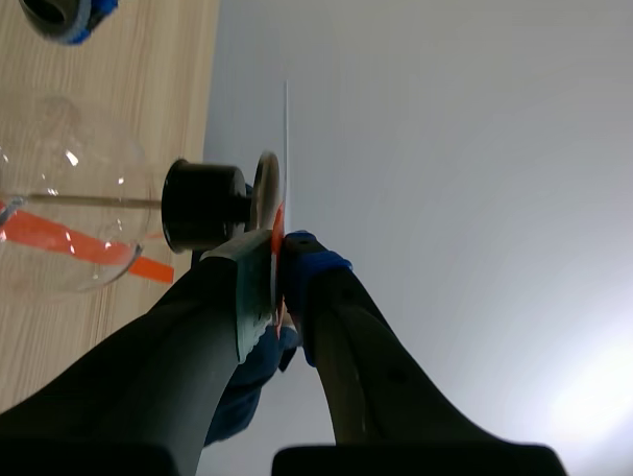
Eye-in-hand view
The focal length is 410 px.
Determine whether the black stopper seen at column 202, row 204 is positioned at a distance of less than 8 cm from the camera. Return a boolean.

False

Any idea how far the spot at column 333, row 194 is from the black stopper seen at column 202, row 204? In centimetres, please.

87.2 cm

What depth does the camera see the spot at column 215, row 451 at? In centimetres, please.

171.7 cm

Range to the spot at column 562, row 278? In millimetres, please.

1106 mm

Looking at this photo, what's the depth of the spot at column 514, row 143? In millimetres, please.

930 mm

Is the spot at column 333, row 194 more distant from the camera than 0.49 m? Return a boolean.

True

